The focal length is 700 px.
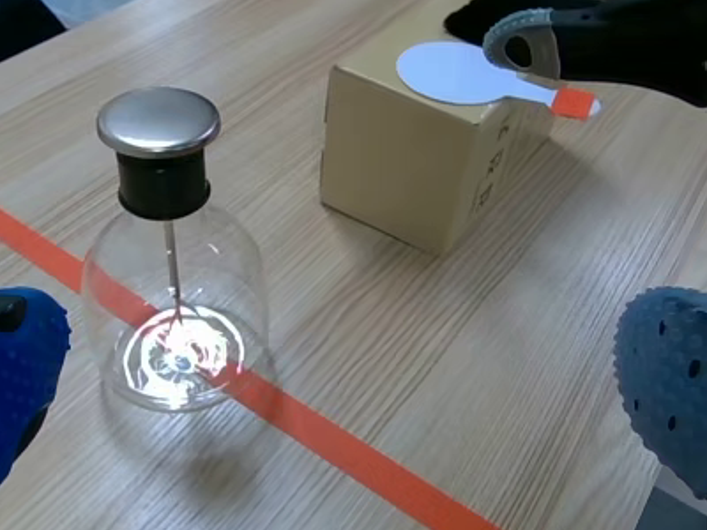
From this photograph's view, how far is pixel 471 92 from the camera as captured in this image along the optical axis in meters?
0.40

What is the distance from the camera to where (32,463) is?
0.32 m

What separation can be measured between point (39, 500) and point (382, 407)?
0.18m

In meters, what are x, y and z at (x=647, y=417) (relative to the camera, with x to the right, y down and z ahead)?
(0.044, 0.023, 0.108)

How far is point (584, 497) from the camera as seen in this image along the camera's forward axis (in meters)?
0.34

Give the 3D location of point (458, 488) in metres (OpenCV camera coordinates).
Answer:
(0.050, 0.108, 0.337)

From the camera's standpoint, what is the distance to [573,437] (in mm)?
363

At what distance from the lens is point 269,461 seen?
1.106 ft

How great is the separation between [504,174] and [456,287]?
10.1 centimetres

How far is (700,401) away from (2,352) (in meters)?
0.09

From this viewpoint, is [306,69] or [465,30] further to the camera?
[306,69]

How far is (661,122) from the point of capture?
0.58 m

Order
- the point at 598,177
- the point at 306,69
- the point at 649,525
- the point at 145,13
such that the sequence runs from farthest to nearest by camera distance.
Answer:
the point at 145,13
the point at 306,69
the point at 598,177
the point at 649,525

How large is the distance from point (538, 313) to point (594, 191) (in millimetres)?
135

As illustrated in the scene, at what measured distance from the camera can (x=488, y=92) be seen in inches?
15.87

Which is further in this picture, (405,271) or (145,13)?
(145,13)

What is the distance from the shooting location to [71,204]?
0.46m

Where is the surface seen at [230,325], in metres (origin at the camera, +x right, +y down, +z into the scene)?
(-0.060, 0.030, 0.334)

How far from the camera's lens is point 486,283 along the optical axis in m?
0.44

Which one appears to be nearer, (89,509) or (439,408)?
(89,509)

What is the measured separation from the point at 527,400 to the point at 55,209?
0.32 meters

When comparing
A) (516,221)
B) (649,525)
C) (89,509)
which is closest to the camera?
(89,509)

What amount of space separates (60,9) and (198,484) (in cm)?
202.7
